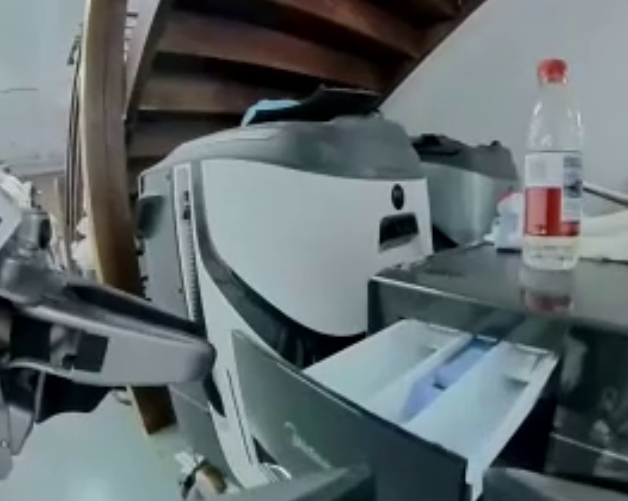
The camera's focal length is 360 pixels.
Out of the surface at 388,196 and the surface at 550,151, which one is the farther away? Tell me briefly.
The surface at 388,196 is more distant.
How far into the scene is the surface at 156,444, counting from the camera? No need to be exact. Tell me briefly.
It's 54 inches away.
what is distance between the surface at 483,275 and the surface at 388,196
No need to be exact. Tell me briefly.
Roughly 16 inches in a straight line.
